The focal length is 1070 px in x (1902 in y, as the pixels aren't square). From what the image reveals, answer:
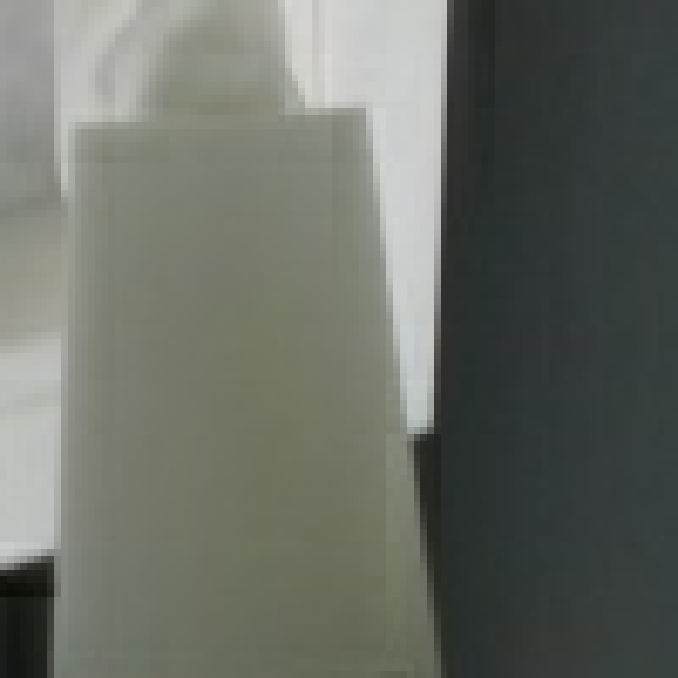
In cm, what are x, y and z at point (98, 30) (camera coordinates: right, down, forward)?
(-3.5, -2.5, 15.4)

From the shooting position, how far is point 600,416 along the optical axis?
25.9cm

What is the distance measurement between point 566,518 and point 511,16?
81mm

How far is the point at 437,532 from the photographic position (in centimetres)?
25.9

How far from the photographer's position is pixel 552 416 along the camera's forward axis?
256 millimetres

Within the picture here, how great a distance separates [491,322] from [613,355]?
31 millimetres

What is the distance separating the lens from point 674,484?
272mm

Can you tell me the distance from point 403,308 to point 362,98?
1.05 inches

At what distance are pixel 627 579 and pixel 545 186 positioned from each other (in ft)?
0.250

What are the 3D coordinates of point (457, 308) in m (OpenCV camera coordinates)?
(0.025, -0.004, 0.238)

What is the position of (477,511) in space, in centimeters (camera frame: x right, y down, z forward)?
(3.2, 2.3, 26.0)

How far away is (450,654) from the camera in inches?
10.82

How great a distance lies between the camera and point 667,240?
0.245 meters

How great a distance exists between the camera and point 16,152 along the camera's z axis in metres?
0.193

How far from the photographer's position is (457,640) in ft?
0.900

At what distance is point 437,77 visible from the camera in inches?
7.16
